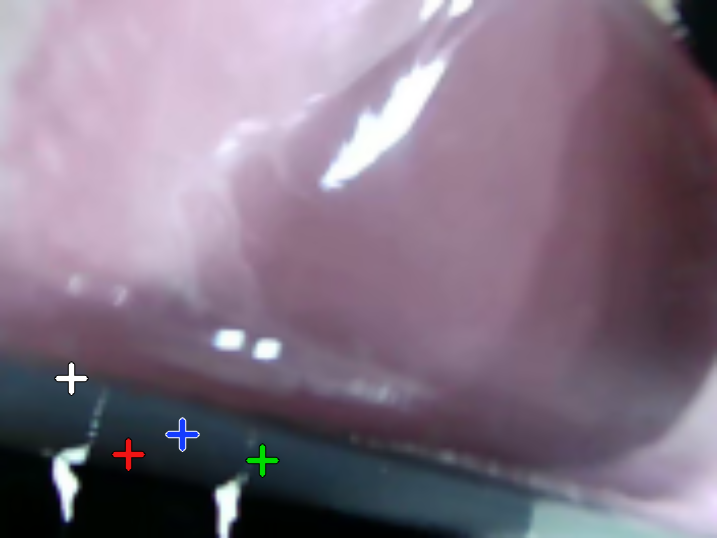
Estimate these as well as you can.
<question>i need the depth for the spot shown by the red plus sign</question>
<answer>8.6 centimeters</answer>
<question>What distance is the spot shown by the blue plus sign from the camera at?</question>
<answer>8.6 centimeters</answer>
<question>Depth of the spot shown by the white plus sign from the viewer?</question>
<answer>8.2 centimeters</answer>
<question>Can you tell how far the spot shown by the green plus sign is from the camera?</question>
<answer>8.8 centimeters</answer>
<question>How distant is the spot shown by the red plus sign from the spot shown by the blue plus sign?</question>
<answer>0.8 centimeters</answer>
